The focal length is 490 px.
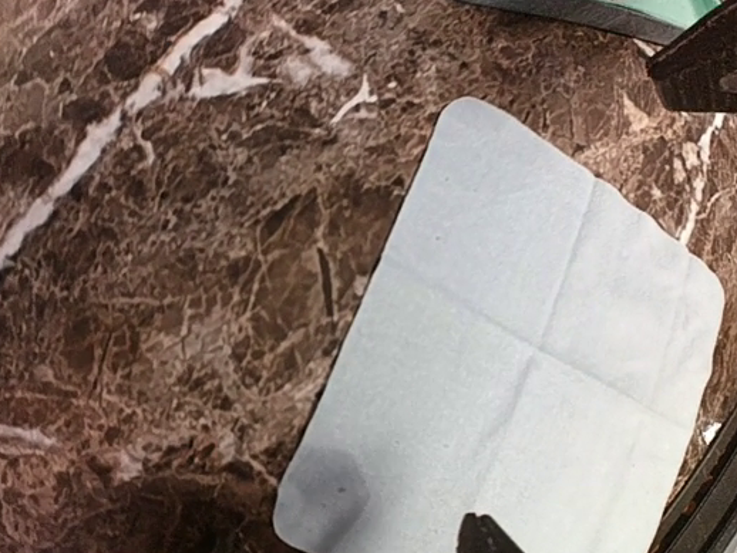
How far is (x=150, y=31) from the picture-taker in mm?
112

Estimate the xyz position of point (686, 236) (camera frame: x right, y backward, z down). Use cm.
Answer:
(12.2, -16.0, -1.5)

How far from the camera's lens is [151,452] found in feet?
0.339

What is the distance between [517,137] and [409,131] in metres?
0.035

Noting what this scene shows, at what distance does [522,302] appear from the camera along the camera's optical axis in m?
0.134

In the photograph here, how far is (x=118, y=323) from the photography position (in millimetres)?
104

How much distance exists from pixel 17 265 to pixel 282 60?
8.7 centimetres

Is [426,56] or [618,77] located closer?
[426,56]

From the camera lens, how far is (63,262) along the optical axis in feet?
0.334

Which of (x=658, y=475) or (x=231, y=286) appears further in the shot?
(x=658, y=475)

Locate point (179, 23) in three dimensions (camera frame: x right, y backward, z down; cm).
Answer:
(-5.1, -11.5, -7.0)

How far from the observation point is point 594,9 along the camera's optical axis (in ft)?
0.469

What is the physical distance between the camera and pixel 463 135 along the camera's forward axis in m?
0.134

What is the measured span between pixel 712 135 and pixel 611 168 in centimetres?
7.7

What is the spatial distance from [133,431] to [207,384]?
22mm

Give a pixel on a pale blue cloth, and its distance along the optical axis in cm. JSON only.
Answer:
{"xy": [525, 367], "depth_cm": 13.3}

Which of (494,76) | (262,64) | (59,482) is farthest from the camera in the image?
(494,76)

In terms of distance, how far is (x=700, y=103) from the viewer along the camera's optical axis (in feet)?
0.295
